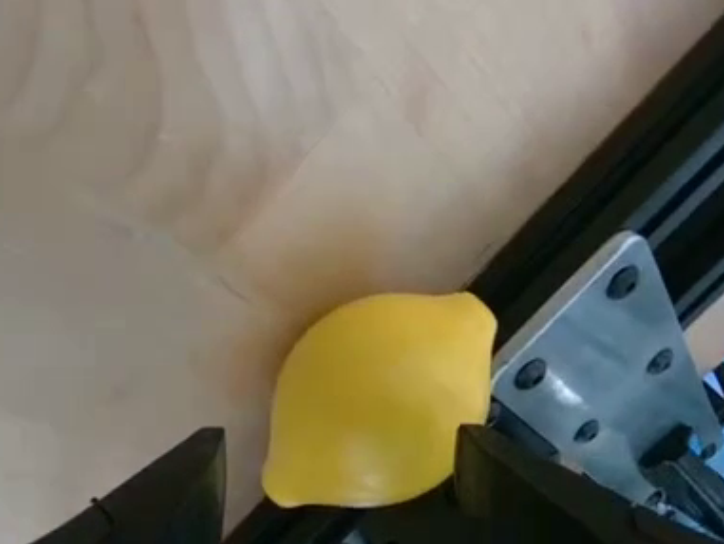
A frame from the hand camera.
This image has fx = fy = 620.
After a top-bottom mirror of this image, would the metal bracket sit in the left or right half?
Right.
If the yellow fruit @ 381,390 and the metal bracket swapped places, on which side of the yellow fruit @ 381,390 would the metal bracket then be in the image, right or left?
Left.
